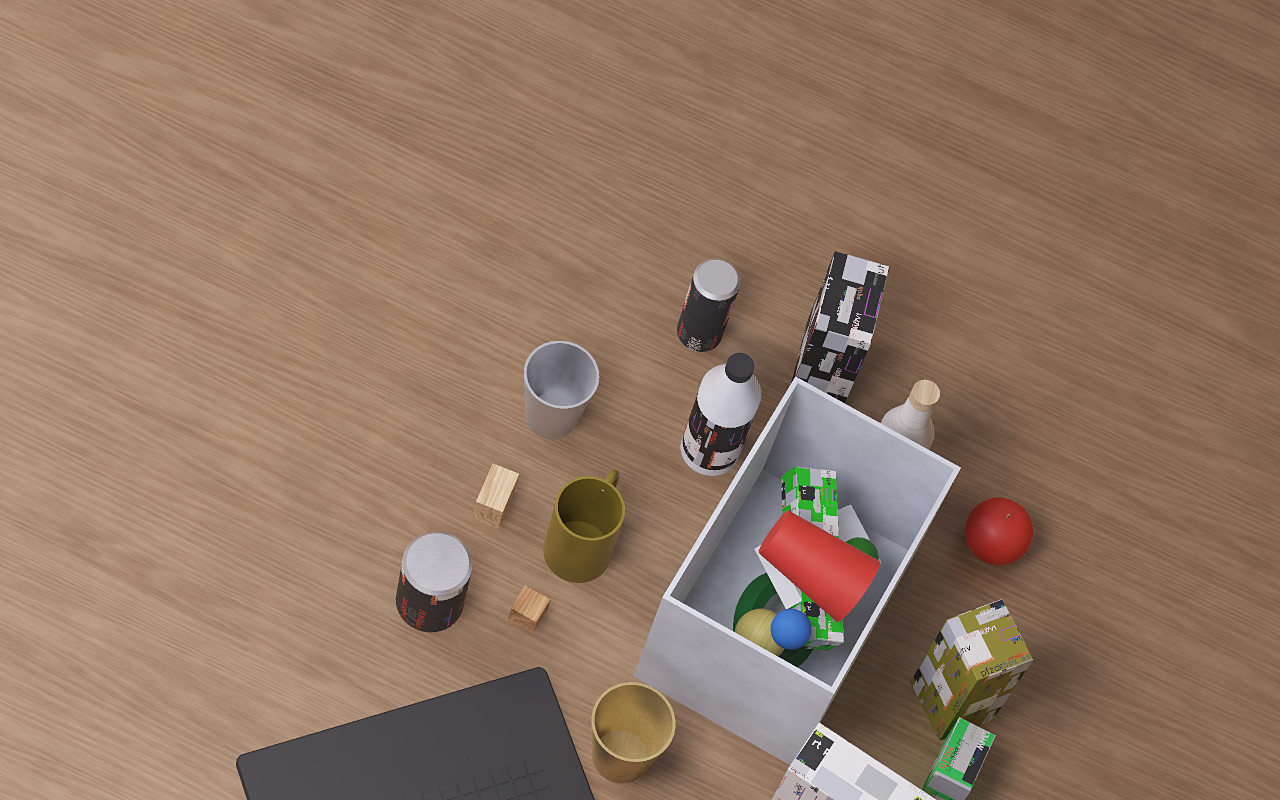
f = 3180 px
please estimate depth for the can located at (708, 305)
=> 3.53 m
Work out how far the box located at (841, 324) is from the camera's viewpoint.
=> 3.48 m
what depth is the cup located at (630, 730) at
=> 3.40 m
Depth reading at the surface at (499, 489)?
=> 3.47 m
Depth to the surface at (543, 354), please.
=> 3.50 m
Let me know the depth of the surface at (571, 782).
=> 3.36 m
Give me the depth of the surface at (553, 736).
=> 3.38 m
